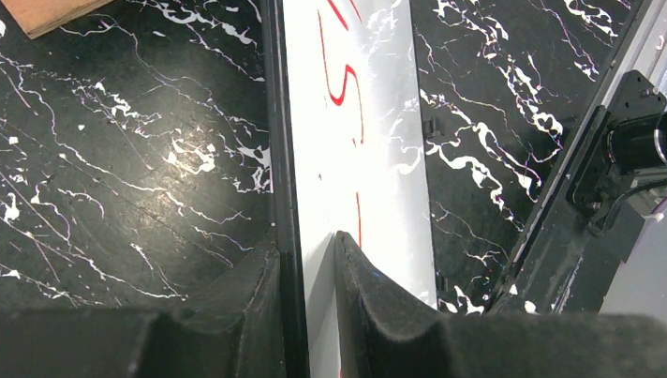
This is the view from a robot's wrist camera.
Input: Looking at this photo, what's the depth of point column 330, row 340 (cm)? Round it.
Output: Depth: 13 cm.
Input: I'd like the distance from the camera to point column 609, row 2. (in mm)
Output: 518 mm from the camera.
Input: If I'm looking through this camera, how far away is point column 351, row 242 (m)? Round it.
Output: The depth is 0.13 m.
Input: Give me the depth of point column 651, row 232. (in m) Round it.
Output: 0.51 m, roughly.
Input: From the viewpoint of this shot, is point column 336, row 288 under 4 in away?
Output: No
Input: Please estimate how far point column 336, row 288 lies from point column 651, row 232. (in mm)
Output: approx 549 mm
